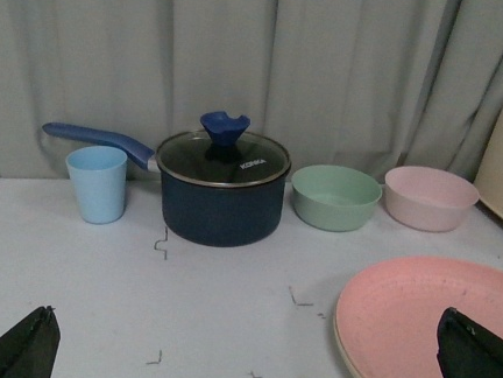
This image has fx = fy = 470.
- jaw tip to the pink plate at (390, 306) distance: 41.7 centimetres
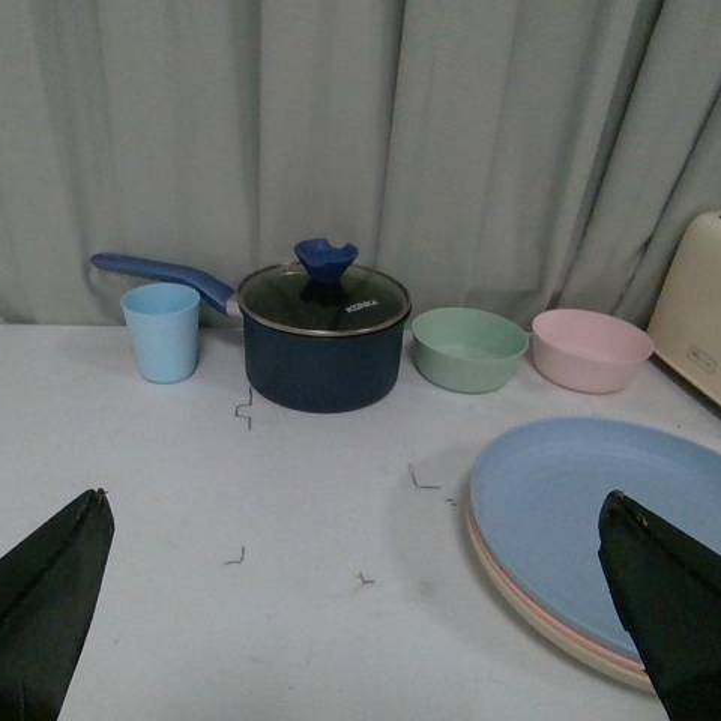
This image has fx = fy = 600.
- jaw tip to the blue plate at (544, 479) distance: 42.4 centimetres
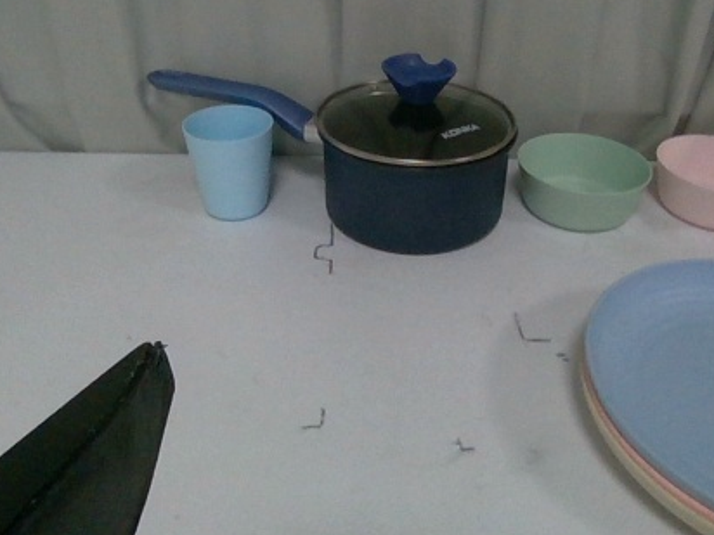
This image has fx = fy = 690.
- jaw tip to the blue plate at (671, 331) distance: 42.5 centimetres
